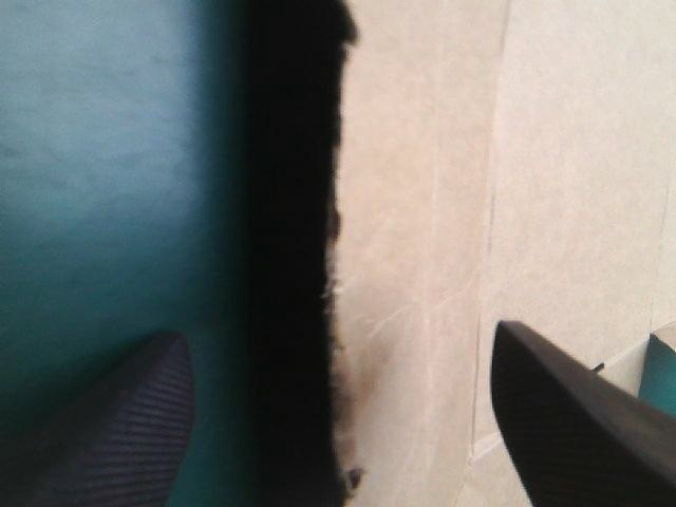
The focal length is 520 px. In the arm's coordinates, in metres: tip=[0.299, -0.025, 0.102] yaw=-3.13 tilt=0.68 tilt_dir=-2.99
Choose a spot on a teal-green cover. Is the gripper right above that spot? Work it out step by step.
Teal-green cover: at (120, 157)
Spot straight below the gripper: (338, 363)
Offset right in the picture ≈ -0.034 m
Offset up in the picture ≈ 0.049 m
Picture right, in the arm's axes = (cos(yaw), sin(yaw)) = (cos(-3.13), sin(-3.13)) = (-1.000, -0.012)
Picture up, in the arm's axes = (-sin(yaw), cos(yaw)) = (0.012, -1.000)
Move = offset right * picture right + offset up * picture up = -0.034 * (-1.000, -0.012) + 0.049 * (0.012, -1.000) = (0.035, -0.049) m
New position = tip + move = (0.299, -0.025) + (0.035, -0.049) = (0.334, -0.074) m
Length of the move = sqrt(0.035^2 + (-0.049)^2) = 0.060 m
Lined up (within 0.02 m)? 0.060 >= 0.02, so no
